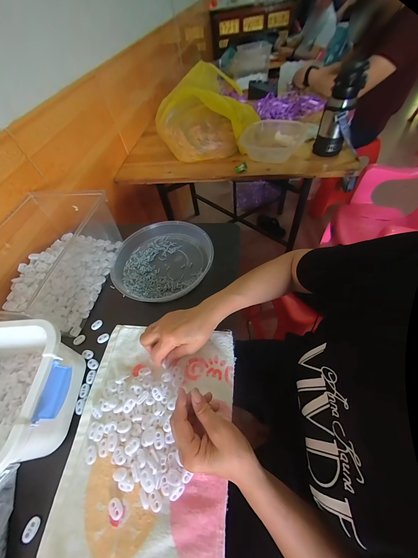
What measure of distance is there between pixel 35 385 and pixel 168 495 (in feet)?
0.736

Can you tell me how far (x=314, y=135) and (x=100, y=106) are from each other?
0.815 metres

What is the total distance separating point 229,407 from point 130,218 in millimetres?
1234

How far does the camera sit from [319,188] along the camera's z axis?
5.002 ft

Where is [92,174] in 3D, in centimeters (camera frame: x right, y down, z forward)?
(-47.7, -42.8, 88.4)

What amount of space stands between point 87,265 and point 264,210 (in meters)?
1.498

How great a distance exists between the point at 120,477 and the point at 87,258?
1.447ft

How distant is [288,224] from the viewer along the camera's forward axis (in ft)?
5.339

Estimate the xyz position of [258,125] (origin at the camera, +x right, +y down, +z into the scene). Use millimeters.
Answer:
(186, -572, 805)

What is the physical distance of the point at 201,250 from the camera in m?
0.540

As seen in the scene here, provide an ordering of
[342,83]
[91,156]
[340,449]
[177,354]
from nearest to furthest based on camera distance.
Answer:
[340,449] → [177,354] → [342,83] → [91,156]

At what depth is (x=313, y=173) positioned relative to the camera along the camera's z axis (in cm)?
73.4

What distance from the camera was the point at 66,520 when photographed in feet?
0.937

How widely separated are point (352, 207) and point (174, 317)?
1.292 metres

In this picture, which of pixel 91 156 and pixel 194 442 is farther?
pixel 91 156

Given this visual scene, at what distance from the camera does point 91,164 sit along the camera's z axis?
862mm

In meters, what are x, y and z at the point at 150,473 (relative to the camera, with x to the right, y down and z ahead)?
(-0.078, 0.260, 0.289)

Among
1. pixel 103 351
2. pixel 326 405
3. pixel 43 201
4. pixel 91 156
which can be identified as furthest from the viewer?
pixel 91 156

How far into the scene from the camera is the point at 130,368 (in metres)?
0.386

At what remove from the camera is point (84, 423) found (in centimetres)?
34.6

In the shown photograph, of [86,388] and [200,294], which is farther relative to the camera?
[200,294]

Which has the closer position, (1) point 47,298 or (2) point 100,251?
(1) point 47,298

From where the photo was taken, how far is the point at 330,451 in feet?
0.838
